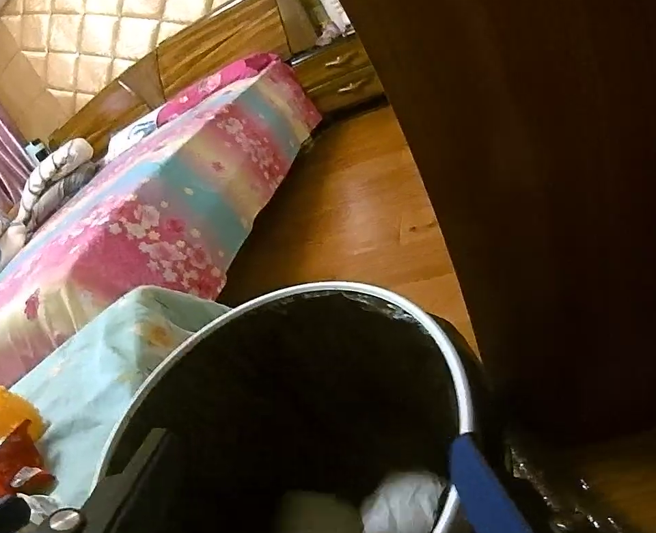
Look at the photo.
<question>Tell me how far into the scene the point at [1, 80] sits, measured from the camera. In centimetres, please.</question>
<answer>~236.4 cm</answer>
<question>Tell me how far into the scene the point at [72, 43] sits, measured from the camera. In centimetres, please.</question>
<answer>~221.6 cm</answer>
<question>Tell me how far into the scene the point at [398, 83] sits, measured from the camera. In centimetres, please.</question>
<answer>~25.6 cm</answer>
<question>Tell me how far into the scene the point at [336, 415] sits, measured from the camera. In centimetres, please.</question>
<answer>~24.7 cm</answer>
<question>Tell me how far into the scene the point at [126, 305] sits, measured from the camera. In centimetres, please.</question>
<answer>~41.8 cm</answer>
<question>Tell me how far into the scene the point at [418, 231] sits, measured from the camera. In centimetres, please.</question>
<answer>~114.6 cm</answer>
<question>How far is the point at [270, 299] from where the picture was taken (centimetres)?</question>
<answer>~23.5 cm</answer>
